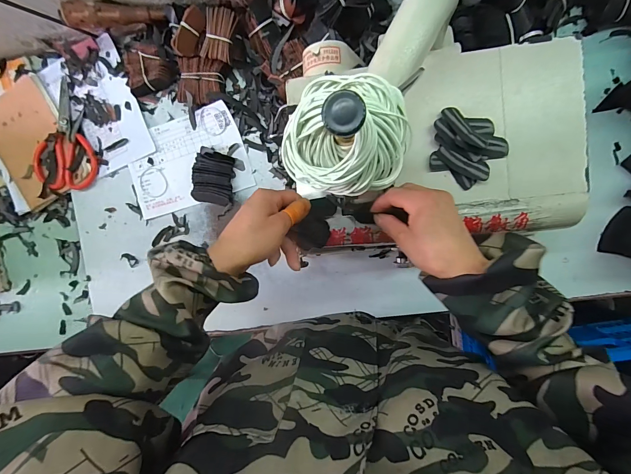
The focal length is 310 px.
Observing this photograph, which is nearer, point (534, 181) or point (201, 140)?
point (534, 181)

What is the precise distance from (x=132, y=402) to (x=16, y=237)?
55.5cm

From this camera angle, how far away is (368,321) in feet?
1.396

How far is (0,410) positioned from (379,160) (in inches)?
12.75

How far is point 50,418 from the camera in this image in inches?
9.19

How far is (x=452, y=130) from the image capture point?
0.354 m

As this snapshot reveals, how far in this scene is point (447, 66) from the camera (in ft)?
1.176

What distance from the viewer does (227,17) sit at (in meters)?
0.477

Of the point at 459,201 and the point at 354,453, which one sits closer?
the point at 354,453

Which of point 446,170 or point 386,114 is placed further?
point 446,170

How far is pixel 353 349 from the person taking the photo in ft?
1.178

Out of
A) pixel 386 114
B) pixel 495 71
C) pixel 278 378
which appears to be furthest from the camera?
pixel 495 71

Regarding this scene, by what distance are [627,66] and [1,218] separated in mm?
1096

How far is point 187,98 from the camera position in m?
0.525

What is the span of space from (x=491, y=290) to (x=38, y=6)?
2.302 ft

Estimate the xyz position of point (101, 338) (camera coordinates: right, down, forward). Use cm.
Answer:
(-18.1, 8.6, 27.3)

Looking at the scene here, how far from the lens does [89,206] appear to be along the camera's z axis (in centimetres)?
58.4

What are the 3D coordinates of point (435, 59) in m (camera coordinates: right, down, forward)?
(0.140, -0.204, 0.358)

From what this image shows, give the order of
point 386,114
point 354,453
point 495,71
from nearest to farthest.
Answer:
point 386,114, point 354,453, point 495,71

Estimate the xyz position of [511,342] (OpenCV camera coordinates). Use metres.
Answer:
(0.175, 0.094, 0.270)

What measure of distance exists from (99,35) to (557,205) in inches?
29.18

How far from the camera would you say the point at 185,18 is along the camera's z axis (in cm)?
48.6

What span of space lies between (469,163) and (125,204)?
0.559m
